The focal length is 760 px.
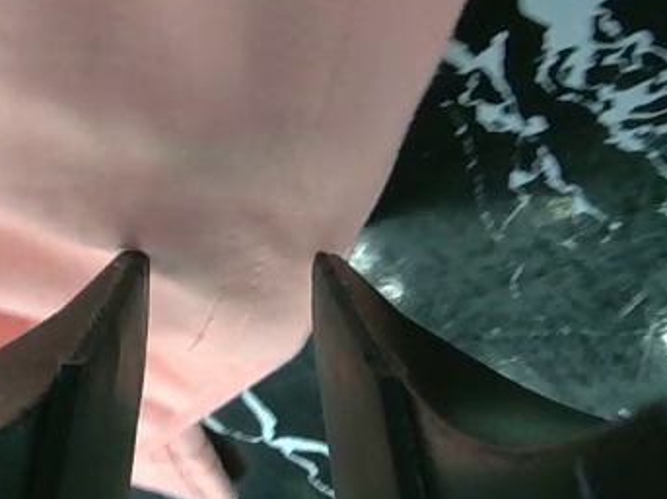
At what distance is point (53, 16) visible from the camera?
12.6 centimetres

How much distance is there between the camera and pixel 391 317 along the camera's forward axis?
112mm

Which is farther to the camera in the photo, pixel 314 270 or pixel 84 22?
pixel 314 270

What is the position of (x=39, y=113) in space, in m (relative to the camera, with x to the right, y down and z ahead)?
(-0.055, -0.025, 0.136)

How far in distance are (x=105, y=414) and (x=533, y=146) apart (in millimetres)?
82

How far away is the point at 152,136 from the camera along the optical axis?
0.451 feet

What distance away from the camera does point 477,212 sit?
14.5 cm

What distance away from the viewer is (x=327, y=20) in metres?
0.124

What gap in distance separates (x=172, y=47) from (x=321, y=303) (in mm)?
53

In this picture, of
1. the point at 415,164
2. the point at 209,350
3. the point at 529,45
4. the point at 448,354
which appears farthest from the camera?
the point at 209,350

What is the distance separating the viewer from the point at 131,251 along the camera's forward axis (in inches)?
5.80

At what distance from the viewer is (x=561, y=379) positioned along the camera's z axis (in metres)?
0.167

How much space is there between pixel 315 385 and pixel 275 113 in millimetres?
83

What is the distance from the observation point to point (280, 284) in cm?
15.9

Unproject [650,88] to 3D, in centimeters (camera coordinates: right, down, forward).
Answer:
(4.8, -2.5, 12.1)

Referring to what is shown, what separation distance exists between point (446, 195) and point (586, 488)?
4.00 inches

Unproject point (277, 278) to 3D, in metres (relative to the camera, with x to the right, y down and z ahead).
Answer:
(-0.012, 0.006, 0.158)

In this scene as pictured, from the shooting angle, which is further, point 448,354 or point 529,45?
point 529,45

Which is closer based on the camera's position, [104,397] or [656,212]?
[104,397]

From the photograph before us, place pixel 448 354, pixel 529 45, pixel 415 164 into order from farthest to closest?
pixel 415 164 > pixel 529 45 > pixel 448 354

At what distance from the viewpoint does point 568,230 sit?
0.467ft

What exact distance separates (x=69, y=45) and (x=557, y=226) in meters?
0.093
